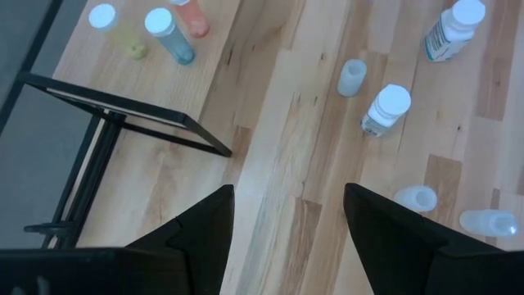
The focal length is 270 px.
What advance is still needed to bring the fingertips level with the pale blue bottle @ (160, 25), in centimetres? 17.0 centimetres along the approach axis.
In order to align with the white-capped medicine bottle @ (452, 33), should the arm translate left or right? Right, I think.
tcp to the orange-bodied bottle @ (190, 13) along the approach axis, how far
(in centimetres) Roughly 21.0 centimetres.
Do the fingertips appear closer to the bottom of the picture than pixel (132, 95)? Yep.
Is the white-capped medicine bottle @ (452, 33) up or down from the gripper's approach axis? The gripper should go up.
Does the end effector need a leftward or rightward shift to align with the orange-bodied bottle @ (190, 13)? Confirmed: left.
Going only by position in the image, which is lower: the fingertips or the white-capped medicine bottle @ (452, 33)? The fingertips are lower in the image.
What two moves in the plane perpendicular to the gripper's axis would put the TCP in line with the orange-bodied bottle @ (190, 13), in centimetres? Go 8.8 centimetres left and 9.6 centimetres up.
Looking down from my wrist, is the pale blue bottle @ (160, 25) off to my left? yep
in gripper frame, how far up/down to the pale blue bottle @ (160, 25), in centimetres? The gripper should go 8.0 centimetres up.
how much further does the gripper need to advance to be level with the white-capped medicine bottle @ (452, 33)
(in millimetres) 295 millimetres along the approach axis.
